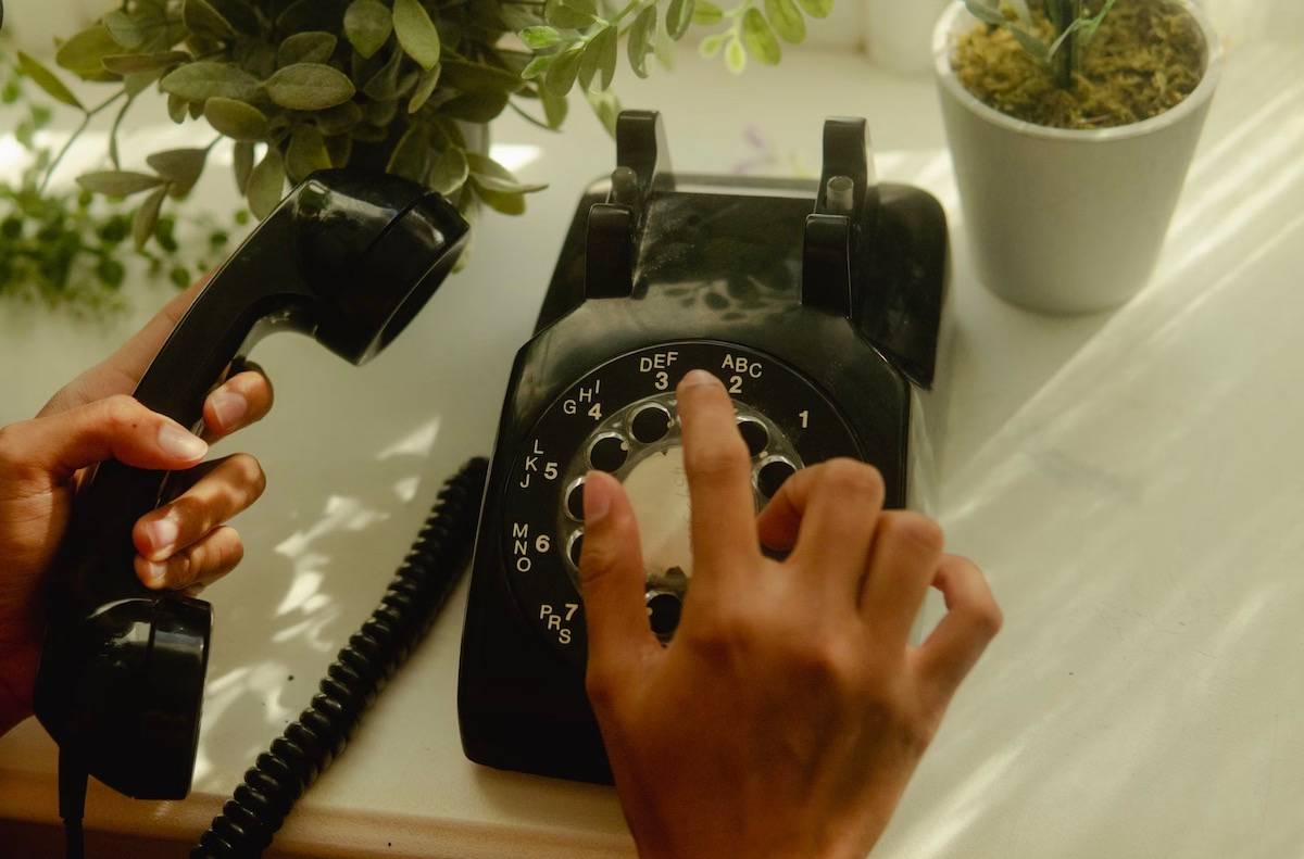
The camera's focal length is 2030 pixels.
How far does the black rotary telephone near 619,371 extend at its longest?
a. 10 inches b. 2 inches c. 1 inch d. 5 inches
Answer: a
